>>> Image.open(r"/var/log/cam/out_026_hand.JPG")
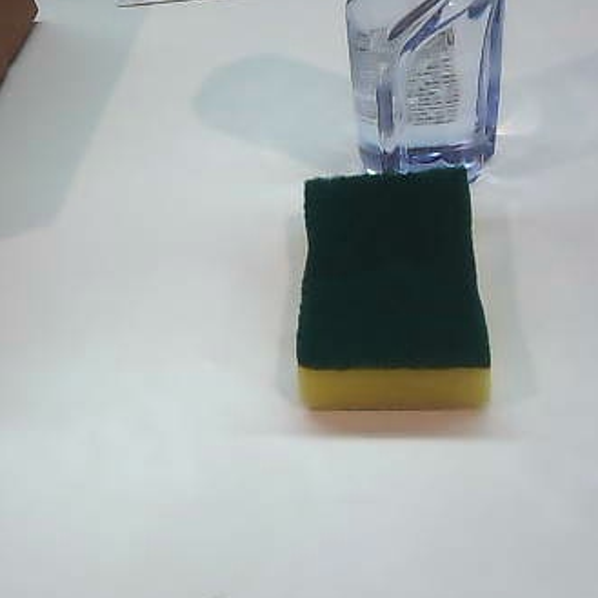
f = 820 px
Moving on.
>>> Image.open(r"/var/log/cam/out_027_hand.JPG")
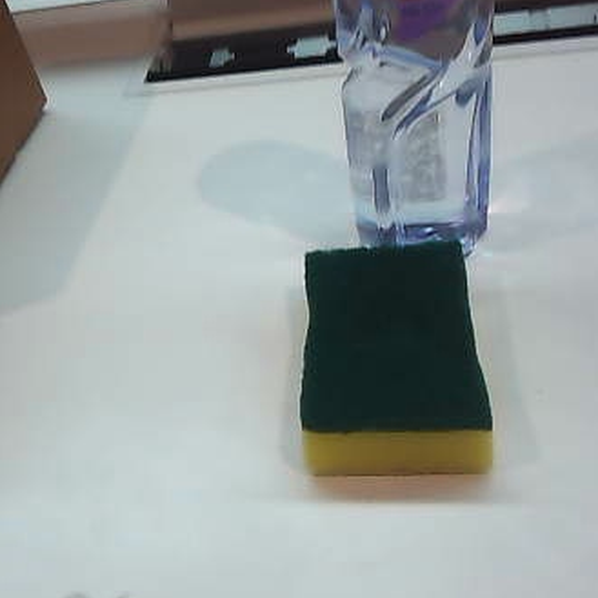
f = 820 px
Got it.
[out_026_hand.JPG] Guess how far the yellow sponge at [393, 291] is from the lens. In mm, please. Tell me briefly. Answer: Relative to the camera, the yellow sponge at [393, 291] sits at a depth of 322 mm.
